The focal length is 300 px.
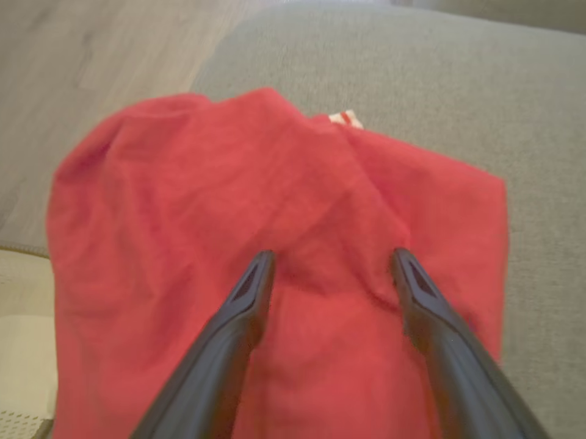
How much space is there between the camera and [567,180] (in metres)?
0.145

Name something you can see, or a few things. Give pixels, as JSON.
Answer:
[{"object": "garment", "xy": [185, 201]}]

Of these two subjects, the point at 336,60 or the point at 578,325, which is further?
the point at 336,60

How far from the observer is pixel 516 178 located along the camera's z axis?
14.9cm

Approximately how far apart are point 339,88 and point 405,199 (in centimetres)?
10.9

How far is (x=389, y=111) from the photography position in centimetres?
17.9

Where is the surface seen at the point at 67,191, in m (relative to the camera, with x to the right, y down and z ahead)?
(-0.107, -0.013, 0.151)

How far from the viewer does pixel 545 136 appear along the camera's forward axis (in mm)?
158

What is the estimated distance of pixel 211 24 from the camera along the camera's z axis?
794 millimetres

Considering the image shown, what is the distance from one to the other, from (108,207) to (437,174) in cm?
14.6

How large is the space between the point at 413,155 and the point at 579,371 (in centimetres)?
11.9

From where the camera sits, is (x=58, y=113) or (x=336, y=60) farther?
(x=58, y=113)

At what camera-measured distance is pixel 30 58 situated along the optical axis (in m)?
0.785

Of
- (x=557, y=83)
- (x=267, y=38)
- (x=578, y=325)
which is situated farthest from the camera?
(x=267, y=38)

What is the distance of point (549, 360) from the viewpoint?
11.5 centimetres

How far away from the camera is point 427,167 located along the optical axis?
0.122 m

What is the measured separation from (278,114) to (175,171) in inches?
2.17

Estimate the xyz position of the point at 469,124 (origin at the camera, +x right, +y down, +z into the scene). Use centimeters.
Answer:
(10.7, -5.8, 16.7)
